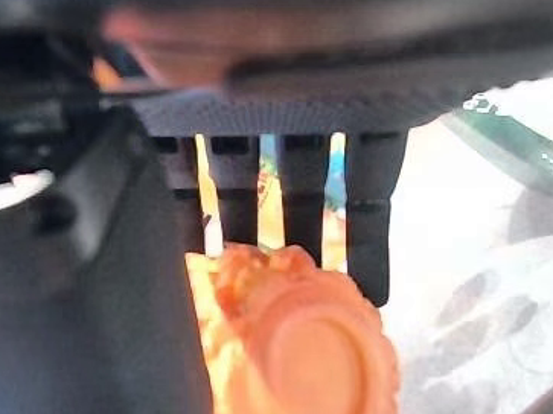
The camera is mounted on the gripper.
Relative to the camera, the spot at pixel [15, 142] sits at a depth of 5.1 centimetres.
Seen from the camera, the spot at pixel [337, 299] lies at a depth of 11.8 centimetres.
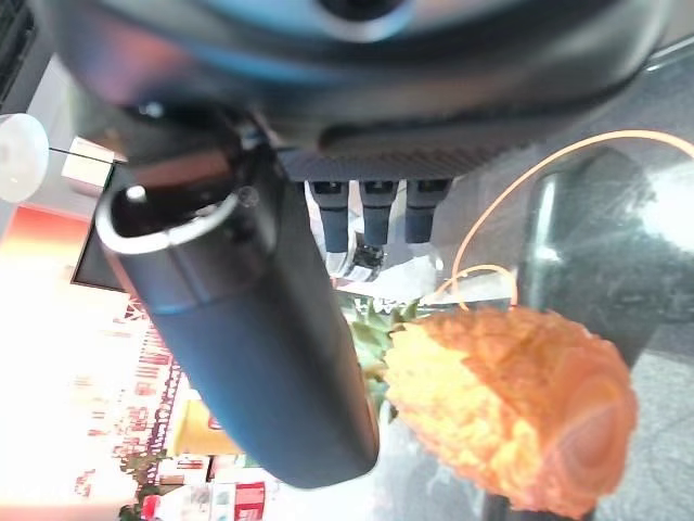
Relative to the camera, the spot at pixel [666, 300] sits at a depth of 17.9 centimetres.
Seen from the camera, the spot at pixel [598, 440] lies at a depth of 13.6 centimetres.
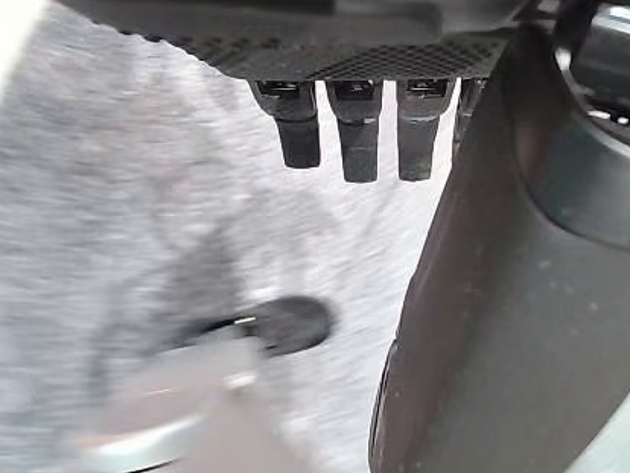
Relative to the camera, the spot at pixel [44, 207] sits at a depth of 58.6 centimetres.
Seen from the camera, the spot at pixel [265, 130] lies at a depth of 63.2 centimetres.
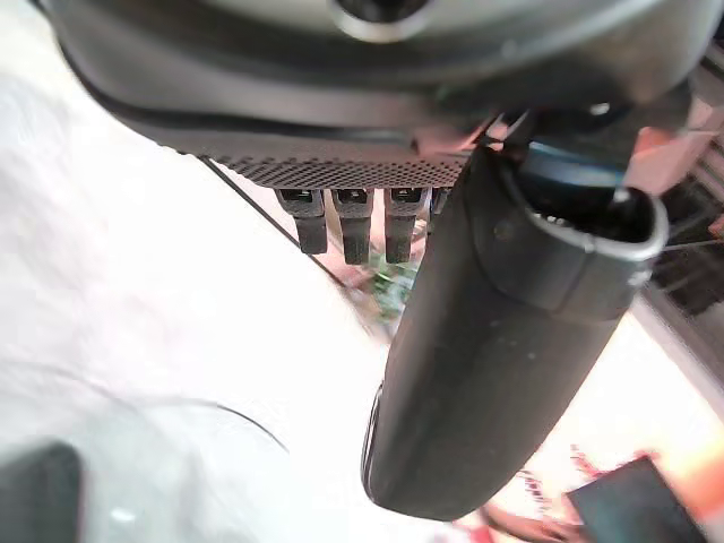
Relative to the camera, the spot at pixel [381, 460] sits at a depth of 8.6 centimetres.
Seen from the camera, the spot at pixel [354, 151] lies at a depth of 6.1 centimetres.
